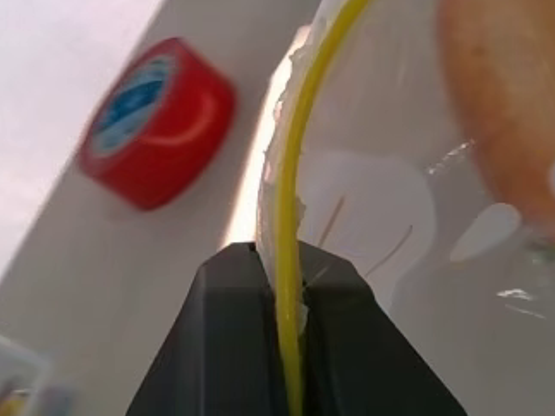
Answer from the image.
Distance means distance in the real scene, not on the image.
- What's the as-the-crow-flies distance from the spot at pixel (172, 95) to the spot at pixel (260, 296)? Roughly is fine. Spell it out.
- Fifteen inches
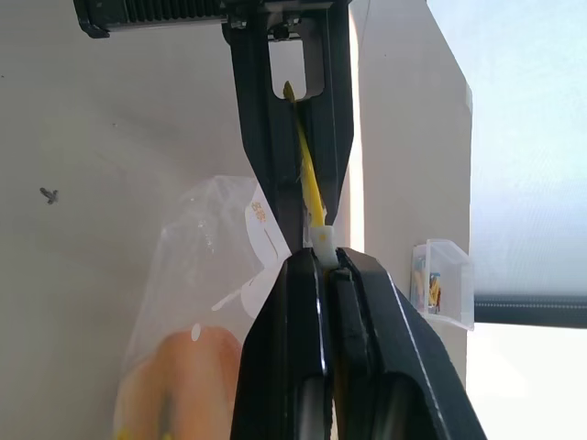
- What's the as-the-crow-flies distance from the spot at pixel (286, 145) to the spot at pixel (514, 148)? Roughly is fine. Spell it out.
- Thirty-nine inches
